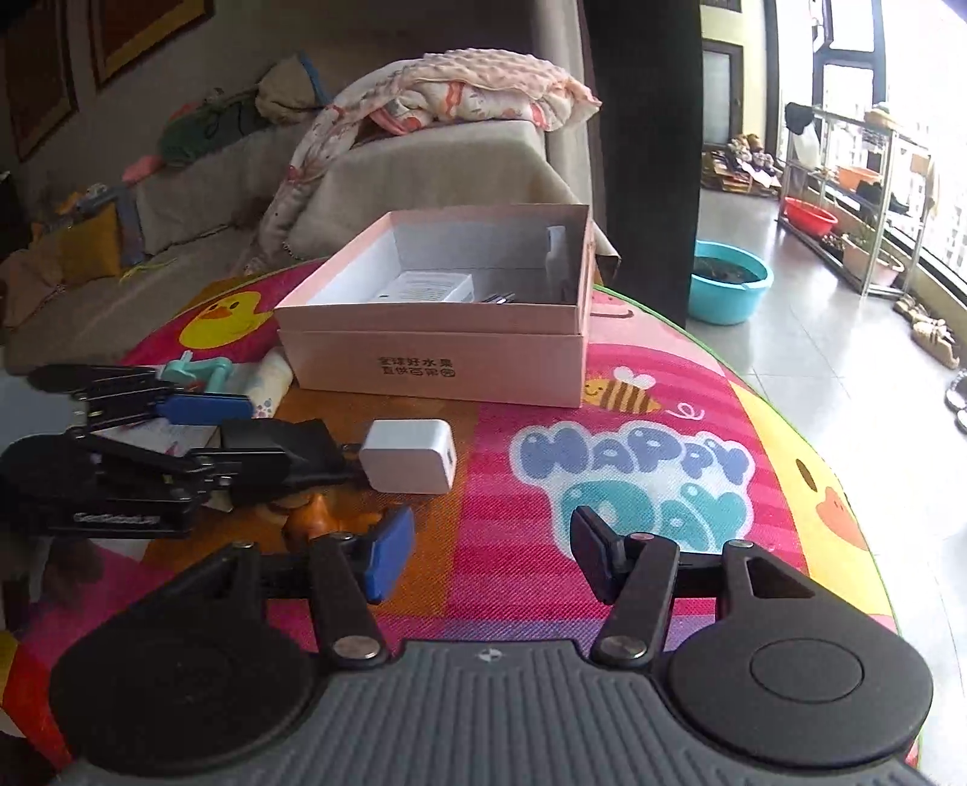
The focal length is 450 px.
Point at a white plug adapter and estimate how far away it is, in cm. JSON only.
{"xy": [404, 457], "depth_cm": 21.2}
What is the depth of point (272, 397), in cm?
28.0
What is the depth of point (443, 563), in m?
0.20
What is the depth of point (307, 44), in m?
0.87
